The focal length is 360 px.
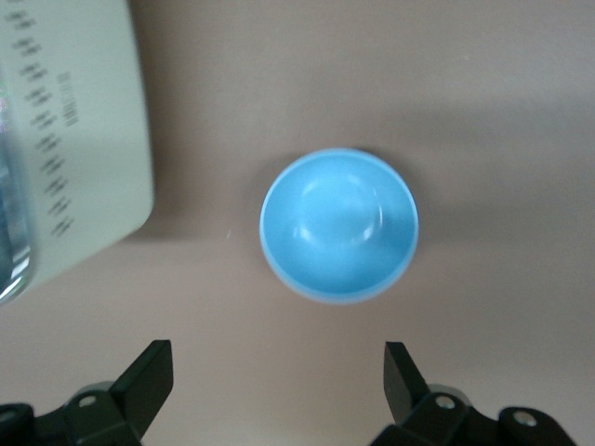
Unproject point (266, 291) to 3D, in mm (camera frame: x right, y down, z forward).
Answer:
(-37, 69, 387)

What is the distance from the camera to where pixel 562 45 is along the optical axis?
297mm

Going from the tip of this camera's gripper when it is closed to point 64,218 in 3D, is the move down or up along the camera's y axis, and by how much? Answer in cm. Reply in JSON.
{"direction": "up", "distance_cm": 6.8}

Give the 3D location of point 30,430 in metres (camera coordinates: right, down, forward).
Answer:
(-0.075, 0.057, 0.100)

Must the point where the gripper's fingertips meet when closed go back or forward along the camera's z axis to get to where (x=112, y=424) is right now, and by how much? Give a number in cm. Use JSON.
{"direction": "back", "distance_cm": 7.2}

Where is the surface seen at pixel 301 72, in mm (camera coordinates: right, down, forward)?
(1, -138, 321)

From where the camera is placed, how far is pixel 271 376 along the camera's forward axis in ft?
1.369

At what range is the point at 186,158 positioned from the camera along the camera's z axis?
1.154 ft

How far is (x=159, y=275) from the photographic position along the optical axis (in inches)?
15.43

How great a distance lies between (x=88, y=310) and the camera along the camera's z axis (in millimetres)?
413

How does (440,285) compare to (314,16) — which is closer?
(314,16)

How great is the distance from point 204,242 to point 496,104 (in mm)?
306

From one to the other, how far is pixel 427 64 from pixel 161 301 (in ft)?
1.177

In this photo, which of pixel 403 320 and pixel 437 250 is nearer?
pixel 437 250

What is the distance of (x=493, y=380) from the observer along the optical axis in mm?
393

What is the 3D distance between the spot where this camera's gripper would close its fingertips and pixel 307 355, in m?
0.255

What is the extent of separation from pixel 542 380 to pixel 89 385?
53.0cm

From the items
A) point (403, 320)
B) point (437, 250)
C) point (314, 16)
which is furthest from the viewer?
point (403, 320)

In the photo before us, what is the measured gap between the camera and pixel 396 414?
0.427 ft

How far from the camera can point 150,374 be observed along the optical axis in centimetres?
13.0

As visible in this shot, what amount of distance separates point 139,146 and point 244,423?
1.130 ft

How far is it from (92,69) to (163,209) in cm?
15.1

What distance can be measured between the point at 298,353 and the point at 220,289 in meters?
0.114

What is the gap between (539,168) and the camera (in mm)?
326

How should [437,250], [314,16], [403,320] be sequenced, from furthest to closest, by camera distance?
[403,320]
[437,250]
[314,16]

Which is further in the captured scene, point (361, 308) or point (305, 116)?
point (361, 308)

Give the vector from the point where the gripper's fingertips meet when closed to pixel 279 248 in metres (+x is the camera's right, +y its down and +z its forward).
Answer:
(-0.009, -0.042, 0.172)
